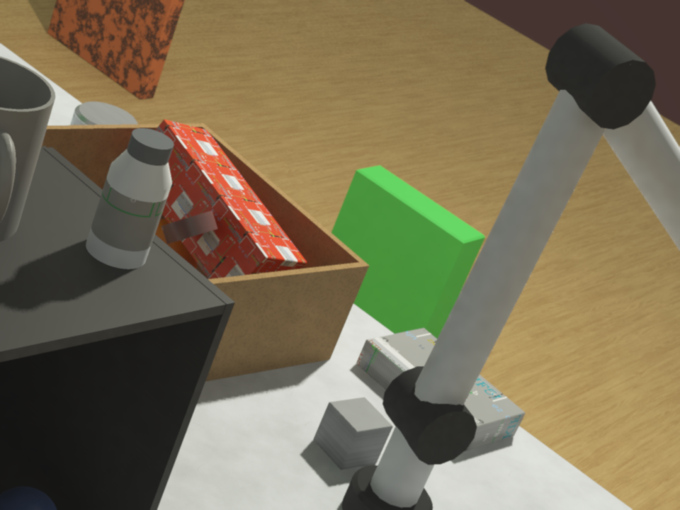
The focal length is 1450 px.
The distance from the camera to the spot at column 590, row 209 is 15.7 ft.
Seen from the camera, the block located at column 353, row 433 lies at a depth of 4.5 ft.
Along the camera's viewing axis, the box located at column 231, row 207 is 4.8 ft out.
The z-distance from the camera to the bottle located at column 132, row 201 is 3.3 ft.
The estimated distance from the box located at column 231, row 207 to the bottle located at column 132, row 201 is 1.5 ft.
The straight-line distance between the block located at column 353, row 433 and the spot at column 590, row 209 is 11.6 ft.
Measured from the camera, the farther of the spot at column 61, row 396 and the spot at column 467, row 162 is the spot at column 467, row 162.
